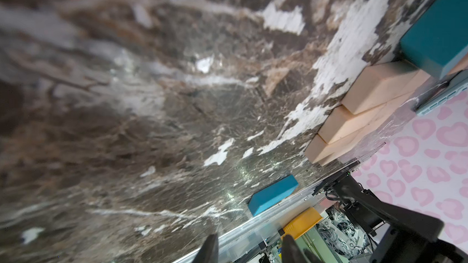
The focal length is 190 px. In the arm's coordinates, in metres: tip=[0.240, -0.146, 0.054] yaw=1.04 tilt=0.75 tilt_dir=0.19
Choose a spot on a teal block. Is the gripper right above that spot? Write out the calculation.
Teal block: at (281, 189)
Going straight down, the gripper lands at: (213, 172)
Gap right in the image: about 0.064 m
Gap up in the image: about -0.106 m
Image right, in the arm's axes = (cos(yaw), sin(yaw)) = (cos(1.04), sin(1.04)) = (0.506, 0.862)
Image up, in the arm's axes = (-sin(yaw), cos(yaw)) = (-0.862, 0.506)
Move = gap right * image right + gap up * image up = 0.064 * (0.506, 0.862) + (-0.106) * (-0.862, 0.506) = (0.124, 0.002) m
Target = tip + move = (0.240, -0.146) + (0.124, 0.002) = (0.364, -0.144) m
Length of the move = sqrt(0.124^2 + 0.002^2) = 0.124 m
Lined up (within 0.02 m)? 0.124 >= 0.02, so no
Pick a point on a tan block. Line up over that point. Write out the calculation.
Tan block: at (380, 83)
Going straight down, the gripper lands at: (213, 172)
Gap right in the image: about 0.119 m
Gap up in the image: about 0.023 m
Image right, in the arm's axes = (cos(yaw), sin(yaw)) = (cos(1.04), sin(1.04)) = (0.506, 0.862)
Image up, in the arm's axes = (-sin(yaw), cos(yaw)) = (-0.862, 0.506)
Move = gap right * image right + gap up * image up = 0.119 * (0.506, 0.862) + 0.023 * (-0.862, 0.506) = (0.040, 0.114) m
Target = tip + move = (0.240, -0.146) + (0.040, 0.114) = (0.280, -0.032) m
Length of the move = sqrt(0.040^2 + 0.114^2) = 0.121 m
Already lined up (within 0.02 m)? 0.121 >= 0.02, so no
